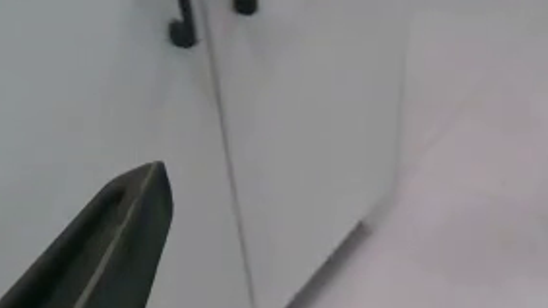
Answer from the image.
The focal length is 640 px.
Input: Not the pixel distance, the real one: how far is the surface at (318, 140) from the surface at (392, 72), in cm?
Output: Approximately 19.8 cm.
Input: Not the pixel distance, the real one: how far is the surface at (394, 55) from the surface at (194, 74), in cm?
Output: Approximately 42.7 cm.
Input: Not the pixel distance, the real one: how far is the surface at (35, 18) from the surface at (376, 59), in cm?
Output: Approximately 54.4 cm.
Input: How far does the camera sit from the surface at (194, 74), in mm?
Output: Approximately 612 mm.
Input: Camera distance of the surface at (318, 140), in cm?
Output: Approximately 84.9 cm.
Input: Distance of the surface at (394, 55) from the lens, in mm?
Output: Approximately 948 mm.
